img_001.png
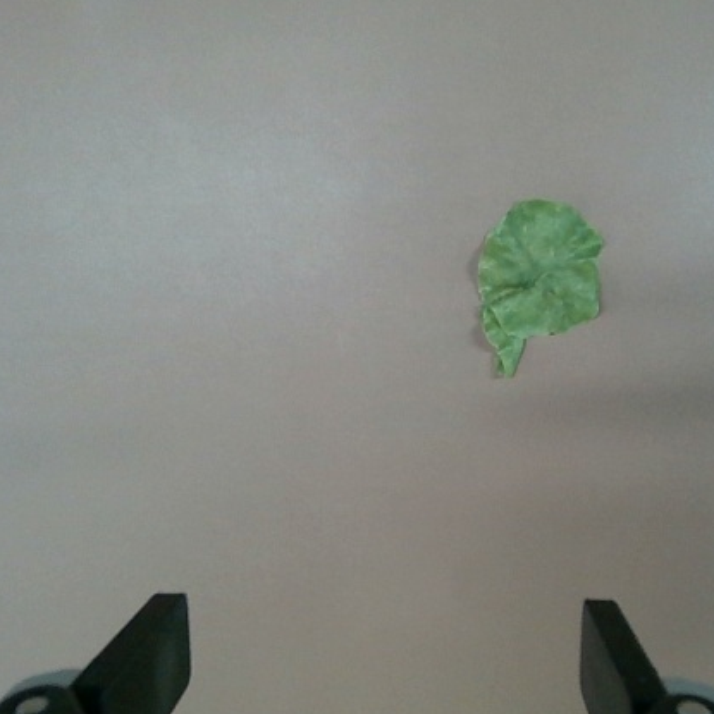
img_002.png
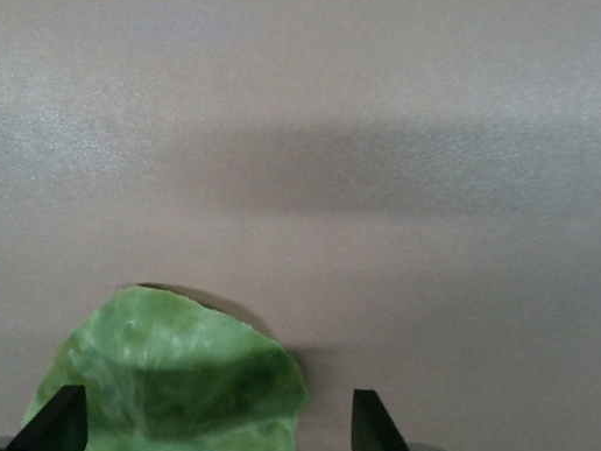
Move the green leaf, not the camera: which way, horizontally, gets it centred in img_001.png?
Left

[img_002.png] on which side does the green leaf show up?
Left

